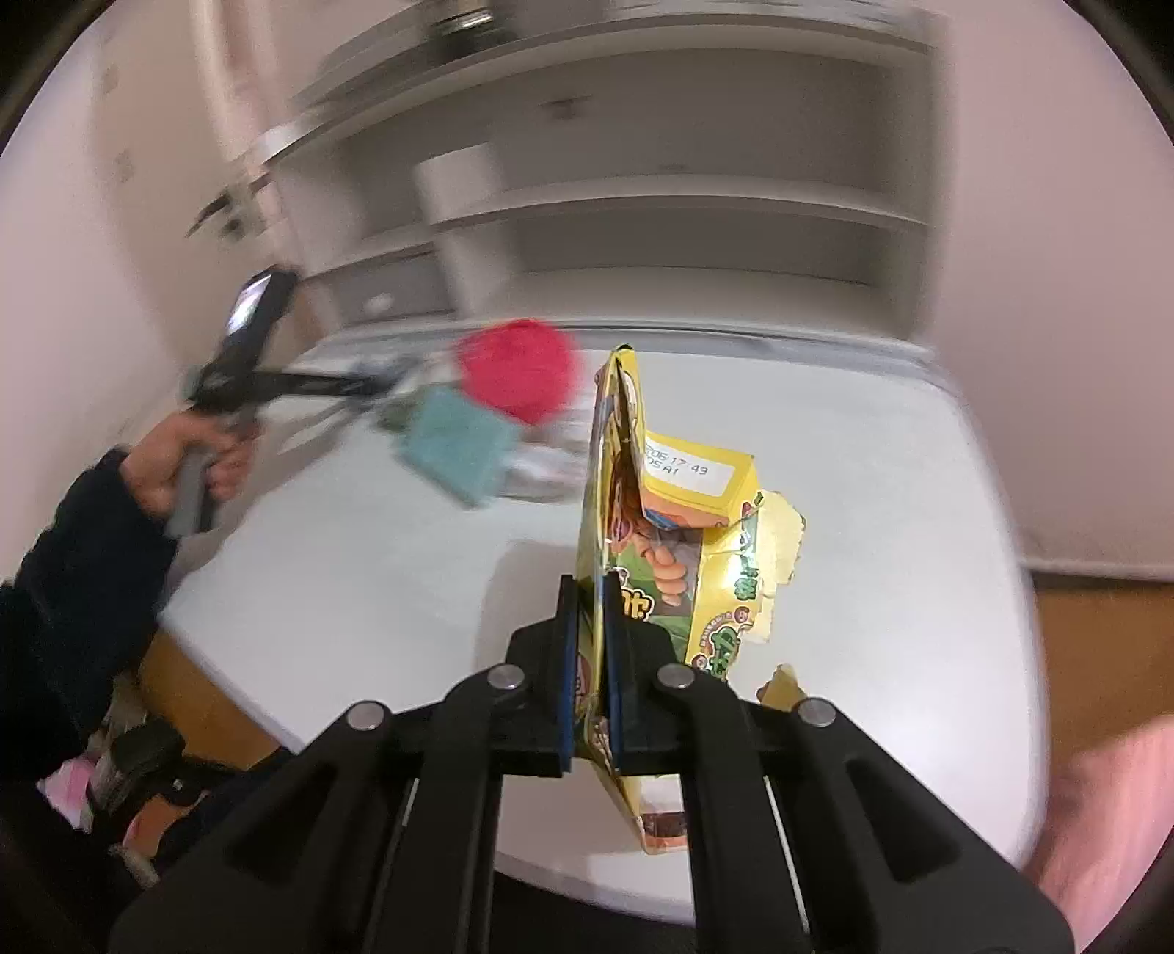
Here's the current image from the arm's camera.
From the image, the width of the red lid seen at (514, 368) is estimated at eight centimetres.
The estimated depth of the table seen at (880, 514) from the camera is twenty-two centimetres.
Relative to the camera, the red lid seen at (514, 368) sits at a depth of twenty-nine centimetres.
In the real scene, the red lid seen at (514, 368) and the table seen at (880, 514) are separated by twenty-five centimetres, point to point.
